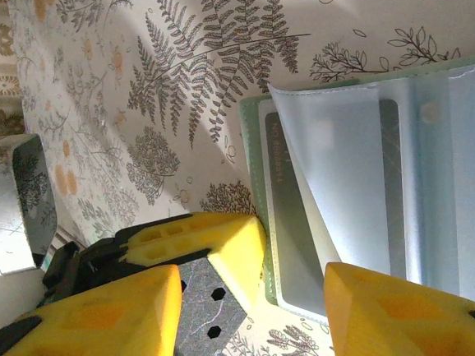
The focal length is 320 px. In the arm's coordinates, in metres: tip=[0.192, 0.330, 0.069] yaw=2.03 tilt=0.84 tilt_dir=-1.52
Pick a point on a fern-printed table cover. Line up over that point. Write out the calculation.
Fern-printed table cover: at (141, 53)
Going straight down, the gripper lands at: (336, 236)
Offset right in the picture ~ -0.152 m
Offset up in the picture ~ 0.091 m
Picture right, in the arm's axes = (cos(yaw), sin(yaw)) = (cos(2.03), sin(2.03)) = (-0.443, 0.896)
Picture up, in the arm's axes = (-sin(yaw), cos(yaw)) = (-0.896, -0.443)
Move = offset right * picture right + offset up * picture up = -0.152 * (-0.443, 0.896) + 0.091 * (-0.896, -0.443) = (-0.014, -0.177) m
Target = tip + move = (0.192, 0.330) + (-0.014, -0.177) = (0.178, 0.153) m
Distance to move = sqrt((-0.014)**2 + (-0.177)**2) = 0.178 m
Lined up before moving (within 0.02 m)? 0.178 >= 0.02, so no
